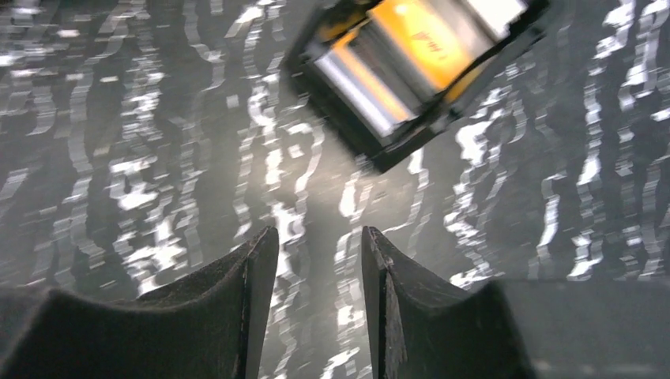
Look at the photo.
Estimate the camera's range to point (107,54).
28.3 centimetres

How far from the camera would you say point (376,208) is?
31.0 centimetres

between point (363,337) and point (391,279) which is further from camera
point (363,337)

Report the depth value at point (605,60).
33.8 centimetres

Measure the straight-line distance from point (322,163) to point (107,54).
20.1 centimetres

